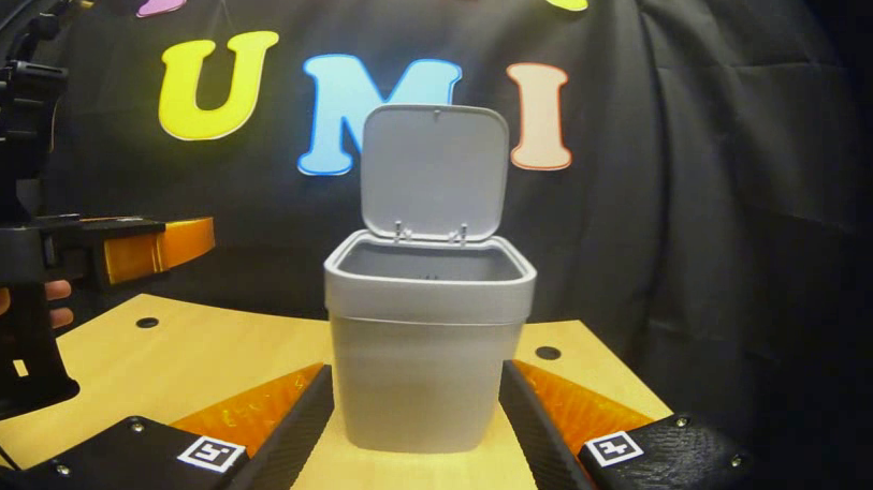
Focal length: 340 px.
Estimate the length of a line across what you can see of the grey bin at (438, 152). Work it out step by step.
Real size ≈ 19.1 cm
Opposite edges: (325, 275), (534, 283)
Apparent size = √((534 - 325)² + (283 - 275)²) = 209 px
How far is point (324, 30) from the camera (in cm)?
64.6
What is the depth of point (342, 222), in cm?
71.4
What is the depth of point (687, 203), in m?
0.689
